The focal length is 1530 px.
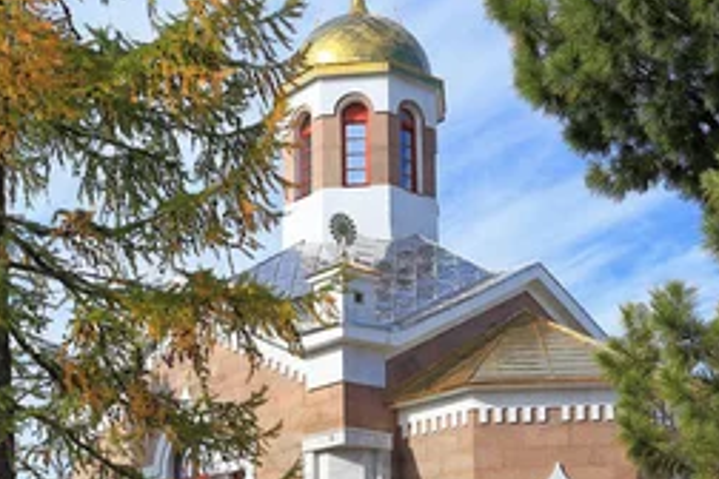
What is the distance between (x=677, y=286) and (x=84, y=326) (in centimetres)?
584

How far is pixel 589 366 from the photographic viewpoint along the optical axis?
71.4 ft

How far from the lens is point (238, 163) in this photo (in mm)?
13517

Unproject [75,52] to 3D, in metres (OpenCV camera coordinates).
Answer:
(-2.29, -1.51, 12.42)

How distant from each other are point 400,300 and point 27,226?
41.3 feet

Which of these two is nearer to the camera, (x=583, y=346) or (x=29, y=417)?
(x=29, y=417)

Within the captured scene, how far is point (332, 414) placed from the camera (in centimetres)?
2228

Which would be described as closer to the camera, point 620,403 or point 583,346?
point 620,403

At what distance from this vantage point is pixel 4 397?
12.5 meters

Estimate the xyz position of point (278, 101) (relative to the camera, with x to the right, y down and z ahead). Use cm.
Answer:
(-70, -119, 1331)

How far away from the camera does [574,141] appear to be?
10240mm

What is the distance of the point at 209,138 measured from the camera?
13.6 meters

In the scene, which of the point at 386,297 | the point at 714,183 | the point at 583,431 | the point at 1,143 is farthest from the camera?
the point at 386,297

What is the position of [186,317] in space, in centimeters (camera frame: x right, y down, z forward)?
(-146, 66, 1290)

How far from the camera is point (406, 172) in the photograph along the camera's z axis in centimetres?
2799

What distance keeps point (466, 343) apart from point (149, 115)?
11660 millimetres

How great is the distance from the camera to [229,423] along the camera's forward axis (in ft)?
45.9

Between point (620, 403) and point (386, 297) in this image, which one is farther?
point (386, 297)

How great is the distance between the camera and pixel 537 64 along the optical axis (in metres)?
10.0

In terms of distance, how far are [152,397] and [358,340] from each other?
9.06 metres

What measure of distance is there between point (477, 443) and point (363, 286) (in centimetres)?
483

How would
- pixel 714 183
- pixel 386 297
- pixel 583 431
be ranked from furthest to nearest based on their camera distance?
pixel 386 297 > pixel 583 431 > pixel 714 183

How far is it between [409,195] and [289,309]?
14564 mm
